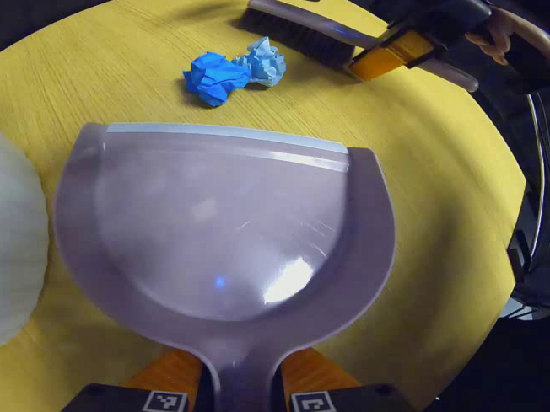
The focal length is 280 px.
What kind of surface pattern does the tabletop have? The tabletop has a fine wood-grain pattern.
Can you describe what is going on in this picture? A gripper with orange fingers holds a greyish-purple dustpan above a round, yellowish wooden table. Near the far edge, another orange-fingered gripper is at a dark-bristled brush, with crumpled blue pieces lying close by. Part of a white rounded object shows at the left edge.
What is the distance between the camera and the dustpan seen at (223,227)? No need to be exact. 16 cm
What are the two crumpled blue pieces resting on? They are resting on the wooden table, next to each other.
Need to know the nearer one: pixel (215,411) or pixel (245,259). Pixel (215,411)
